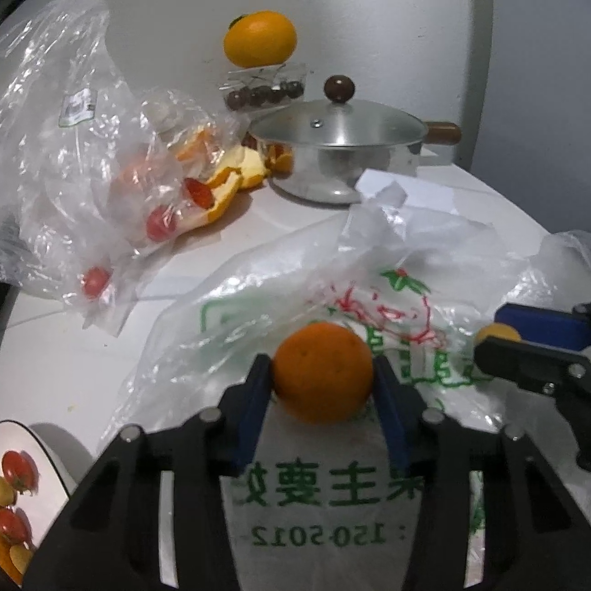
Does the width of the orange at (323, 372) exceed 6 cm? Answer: no
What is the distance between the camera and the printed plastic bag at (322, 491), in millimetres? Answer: 101 mm
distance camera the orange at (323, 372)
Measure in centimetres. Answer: 10.2 cm
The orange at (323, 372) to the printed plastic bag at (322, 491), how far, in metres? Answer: 0.059 m
